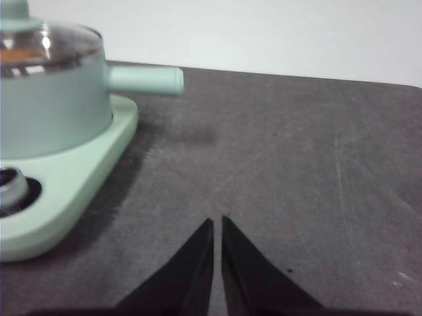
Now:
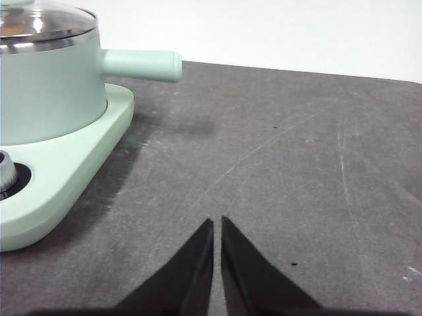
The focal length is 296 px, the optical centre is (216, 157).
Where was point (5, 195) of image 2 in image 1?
[18, 208]
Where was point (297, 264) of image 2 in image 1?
[292, 270]
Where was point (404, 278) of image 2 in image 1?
[394, 283]
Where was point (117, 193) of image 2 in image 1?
[122, 203]
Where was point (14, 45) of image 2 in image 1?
[25, 68]
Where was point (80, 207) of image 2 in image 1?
[87, 217]
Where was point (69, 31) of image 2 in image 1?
[77, 53]
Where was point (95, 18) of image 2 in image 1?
[100, 38]
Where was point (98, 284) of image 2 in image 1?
[105, 290]
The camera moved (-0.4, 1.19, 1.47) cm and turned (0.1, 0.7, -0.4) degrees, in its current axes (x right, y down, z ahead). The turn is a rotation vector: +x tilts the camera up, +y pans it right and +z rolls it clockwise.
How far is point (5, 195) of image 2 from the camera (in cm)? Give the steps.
Same point in image 1: (18, 208)
Lens distortion: small
Without the rotation = (18, 208) rotated by (-0.1, -0.7, 0.4) degrees = (12, 208)
Disparity in y = 208 - 195 = 13 px
Pixels from centre = 208 - 157 = 51 px
Depth = (focal length * move down - pixels from centre * move ahead) / disparity = (296 * 1.19 - 51 * 1.47) / 13 = (352.24 - 74.97) / 13 = 277.27 / 13 = 21.3 cm
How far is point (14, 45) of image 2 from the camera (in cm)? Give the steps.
Same point in image 1: (25, 68)
Lens distortion: small
Without the rotation = (25, 68) rotated by (-0.1, -0.7, 0.4) degrees = (21, 66)
Disparity in y = 66 - 45 = 21 px
Pixels from centre = 66 - 157 = -91 px
Depth = (focal length * move down - pixels from centre * move ahead) / disparity = (296 * 1.19 - (-91) * 1.47) / 21 = (352.24 - (-133.77)) / 21 = 486.01 / 21 = 23.1 cm
